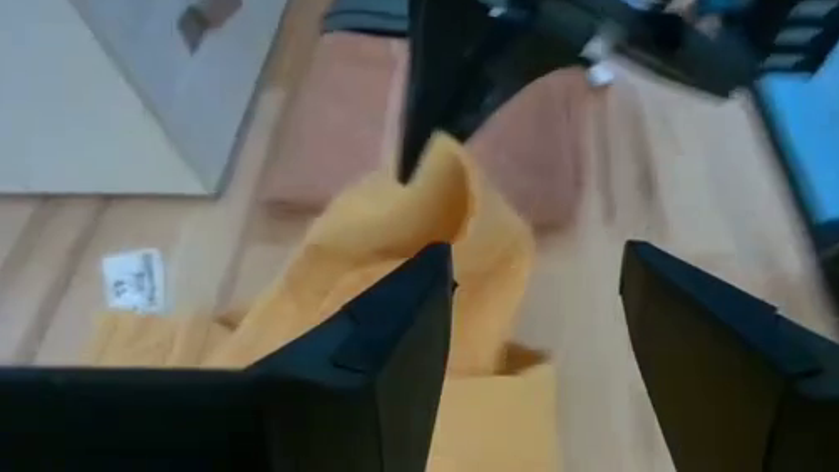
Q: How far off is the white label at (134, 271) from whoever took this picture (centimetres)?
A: 38.0
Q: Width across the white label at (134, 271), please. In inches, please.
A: 1.6
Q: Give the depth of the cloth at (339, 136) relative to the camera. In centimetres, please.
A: 43.2
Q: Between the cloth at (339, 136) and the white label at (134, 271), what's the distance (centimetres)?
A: 17.4
